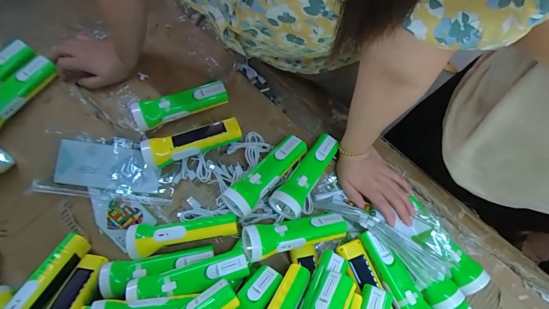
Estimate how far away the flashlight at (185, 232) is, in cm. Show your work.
Endpoints: (125, 243), (238, 228)
Real size ~ 18.5 cm
Size in pixels = sqrt((238 - 125)**2 + (243 - 228)**2) = 114 px
Focal length ~ 300 px
Distance from the camera = focal length * real size / size in pixels = 300 * 18.5 / 114 = 48.7 cm
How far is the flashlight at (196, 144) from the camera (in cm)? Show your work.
Endpoints: (142, 157), (241, 131)
Real size ~ 18.6 cm
Size in pixels = sqrt((241 - 142)**2 + (157 - 131)**2) = 102 px
Distance from the camera = focal length * real size / size in pixels = 300 * 18.6 / 102 = 54.7 cm
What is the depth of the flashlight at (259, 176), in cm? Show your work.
Endpoints: (230, 209), (300, 138)
Real size ~ 17.4 cm
Size in pixels = sqrt((300 - 230)**2 + (209 - 138)**2) = 100 px
Distance from the camera = focal length * real size / size in pixels = 300 * 17.4 / 100 = 52.2 cm
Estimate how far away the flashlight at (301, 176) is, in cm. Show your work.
Endpoints: (332, 136), (279, 214)
Real size ~ 16.4 cm
Size in pixels = sqrt((332 - 279)**2 + (214 - 136)**2) = 94 px
Distance from the camera = focal length * real size / size in pixels = 300 * 16.4 / 94 = 52.3 cm
